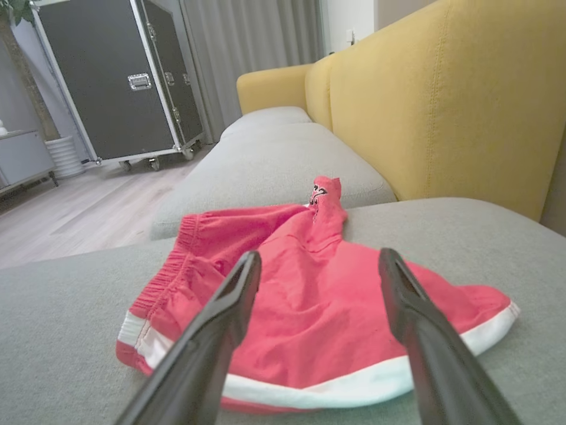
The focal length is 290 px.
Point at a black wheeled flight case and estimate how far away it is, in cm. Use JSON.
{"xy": [121, 77], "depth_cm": 211.6}
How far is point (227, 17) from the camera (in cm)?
291.3
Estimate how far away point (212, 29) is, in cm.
294.7
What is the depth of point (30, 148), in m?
2.20
